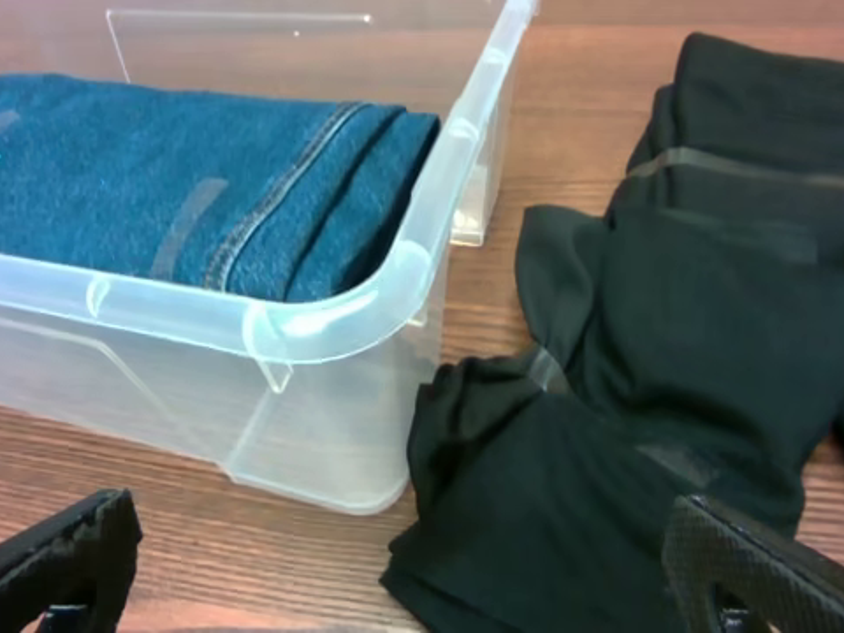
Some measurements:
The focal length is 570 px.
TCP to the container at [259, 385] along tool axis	6.9 centimeters.
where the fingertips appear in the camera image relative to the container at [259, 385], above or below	Below.
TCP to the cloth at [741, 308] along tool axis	12.3 centimeters.
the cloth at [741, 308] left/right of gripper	Right.
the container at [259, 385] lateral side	Left.
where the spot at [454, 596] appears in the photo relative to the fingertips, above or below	Below.
